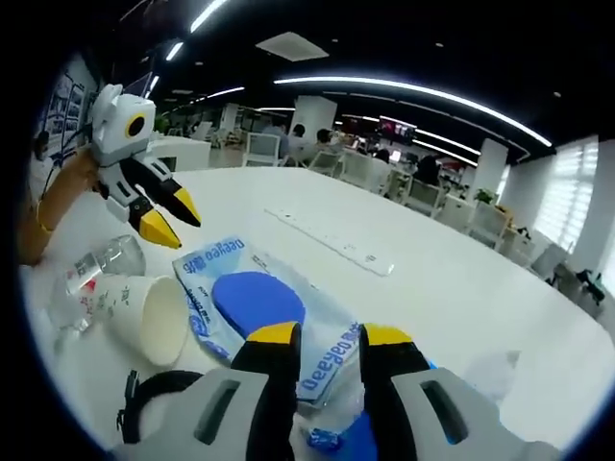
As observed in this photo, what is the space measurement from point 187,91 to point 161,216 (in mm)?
6137

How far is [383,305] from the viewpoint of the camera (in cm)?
26.1

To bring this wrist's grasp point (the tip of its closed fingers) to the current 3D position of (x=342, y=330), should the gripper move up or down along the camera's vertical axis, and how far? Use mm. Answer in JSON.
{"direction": "down", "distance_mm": 45}

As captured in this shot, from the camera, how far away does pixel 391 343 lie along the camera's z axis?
0.08m

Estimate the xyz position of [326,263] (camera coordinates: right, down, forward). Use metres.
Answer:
(0.001, 0.049, 0.326)

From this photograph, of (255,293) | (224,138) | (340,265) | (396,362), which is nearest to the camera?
(396,362)

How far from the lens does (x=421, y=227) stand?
2.218 ft

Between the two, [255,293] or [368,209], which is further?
[368,209]

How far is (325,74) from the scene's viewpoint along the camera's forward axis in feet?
11.07

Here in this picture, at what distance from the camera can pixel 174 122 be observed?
3.70 meters

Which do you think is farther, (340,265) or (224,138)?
(224,138)

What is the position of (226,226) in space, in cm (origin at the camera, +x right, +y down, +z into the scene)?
(-18.9, -1.4, 35.5)

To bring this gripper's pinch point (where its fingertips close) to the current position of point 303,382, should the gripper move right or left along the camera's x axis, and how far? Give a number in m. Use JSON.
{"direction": "left", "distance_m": 0.030}

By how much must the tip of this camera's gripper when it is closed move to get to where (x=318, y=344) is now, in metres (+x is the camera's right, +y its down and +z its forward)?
(-0.018, 0.048, 0.042)

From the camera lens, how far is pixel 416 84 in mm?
2768

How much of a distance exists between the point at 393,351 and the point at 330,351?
11.0cm

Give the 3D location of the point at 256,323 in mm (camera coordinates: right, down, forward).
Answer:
(-67, 86, 173)

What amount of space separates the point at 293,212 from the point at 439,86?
3.98 m

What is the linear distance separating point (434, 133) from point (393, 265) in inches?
206.32

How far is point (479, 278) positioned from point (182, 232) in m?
0.67

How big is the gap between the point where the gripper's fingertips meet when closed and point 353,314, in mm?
114

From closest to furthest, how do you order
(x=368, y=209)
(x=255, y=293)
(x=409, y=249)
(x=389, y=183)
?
(x=255, y=293)
(x=409, y=249)
(x=368, y=209)
(x=389, y=183)

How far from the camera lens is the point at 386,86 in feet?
11.06

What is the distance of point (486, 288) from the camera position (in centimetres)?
36.8

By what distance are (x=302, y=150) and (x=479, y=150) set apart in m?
4.20

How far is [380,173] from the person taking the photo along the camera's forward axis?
8.087 ft

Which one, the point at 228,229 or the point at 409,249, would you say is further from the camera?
the point at 409,249
